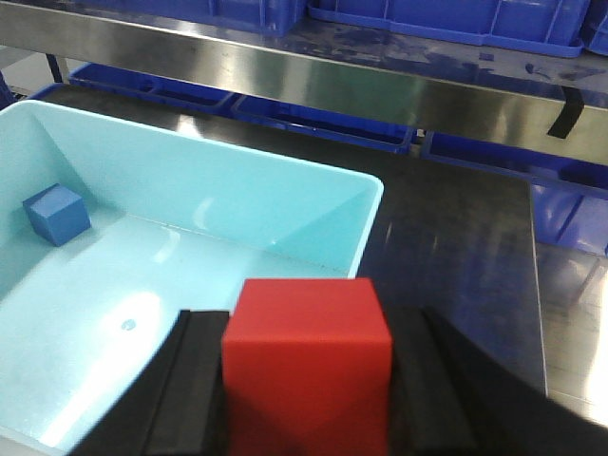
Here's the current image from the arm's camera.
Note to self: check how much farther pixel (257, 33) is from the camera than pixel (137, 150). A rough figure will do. Roughly 17 cm farther from the camera.
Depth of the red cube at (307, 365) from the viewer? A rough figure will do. Maybe 9 cm.
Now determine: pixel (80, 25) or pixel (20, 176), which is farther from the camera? Pixel (80, 25) is more distant.
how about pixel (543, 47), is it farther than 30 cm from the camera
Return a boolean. True
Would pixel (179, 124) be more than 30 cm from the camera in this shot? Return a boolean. True
